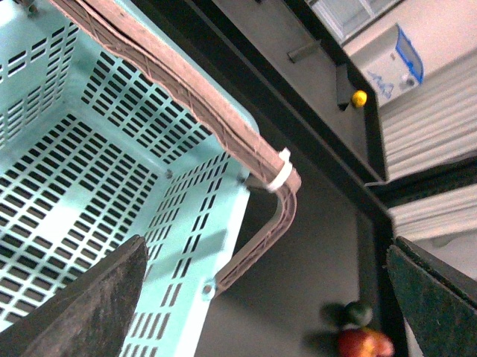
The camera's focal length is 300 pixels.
How far off is the handle at (101, 18) from the hand's fingertips? Answer: 14.5 centimeters.
